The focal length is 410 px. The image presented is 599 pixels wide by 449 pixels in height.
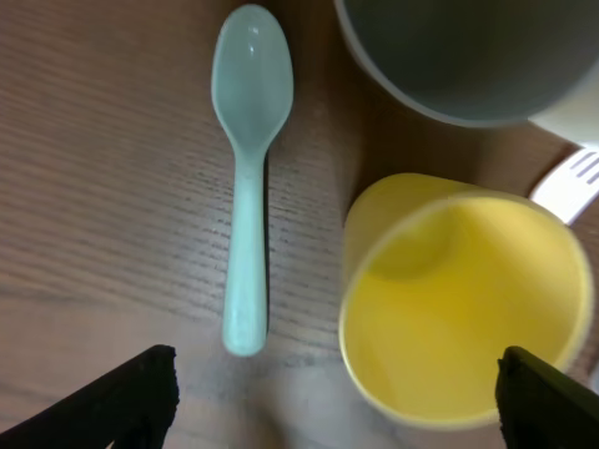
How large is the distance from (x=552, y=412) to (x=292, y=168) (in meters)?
0.137

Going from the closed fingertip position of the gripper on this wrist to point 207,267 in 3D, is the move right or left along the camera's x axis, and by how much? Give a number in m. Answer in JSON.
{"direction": "left", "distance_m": 0.050}

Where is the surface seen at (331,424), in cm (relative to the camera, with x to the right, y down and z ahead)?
(1.9, 11.5, 23.1)

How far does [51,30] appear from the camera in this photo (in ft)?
0.540

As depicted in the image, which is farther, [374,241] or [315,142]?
[315,142]

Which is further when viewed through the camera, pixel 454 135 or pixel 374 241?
pixel 454 135

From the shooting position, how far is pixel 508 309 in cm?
14.7

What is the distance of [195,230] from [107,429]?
12.6 cm

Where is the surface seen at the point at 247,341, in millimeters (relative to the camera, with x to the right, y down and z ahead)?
(-25, 58, 204)

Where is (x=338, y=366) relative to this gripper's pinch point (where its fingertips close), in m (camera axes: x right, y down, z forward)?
(0.015, 0.043, 0.123)

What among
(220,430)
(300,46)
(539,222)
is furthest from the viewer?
(220,430)

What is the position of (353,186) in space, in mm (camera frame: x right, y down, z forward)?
(25, -18, 186)

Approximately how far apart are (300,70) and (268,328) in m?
0.126

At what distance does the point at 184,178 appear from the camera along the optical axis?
18.4 cm

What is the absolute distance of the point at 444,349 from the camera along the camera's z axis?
0.152 m

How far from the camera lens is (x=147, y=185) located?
7.27 inches

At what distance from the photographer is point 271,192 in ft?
0.613

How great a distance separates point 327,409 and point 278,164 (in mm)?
141

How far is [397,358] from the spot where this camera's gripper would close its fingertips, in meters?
0.062

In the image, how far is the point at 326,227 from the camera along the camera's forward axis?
19.2 centimetres

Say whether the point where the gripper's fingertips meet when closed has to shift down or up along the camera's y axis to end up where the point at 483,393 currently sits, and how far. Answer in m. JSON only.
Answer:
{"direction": "down", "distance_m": 0.024}

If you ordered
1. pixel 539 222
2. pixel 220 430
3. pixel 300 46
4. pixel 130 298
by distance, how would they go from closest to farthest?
1. pixel 539 222
2. pixel 300 46
3. pixel 130 298
4. pixel 220 430

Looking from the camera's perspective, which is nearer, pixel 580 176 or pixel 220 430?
pixel 580 176

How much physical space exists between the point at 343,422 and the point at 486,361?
0.118 metres

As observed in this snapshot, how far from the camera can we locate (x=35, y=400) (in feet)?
0.726

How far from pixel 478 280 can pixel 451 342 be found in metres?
0.031

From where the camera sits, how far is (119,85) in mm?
171
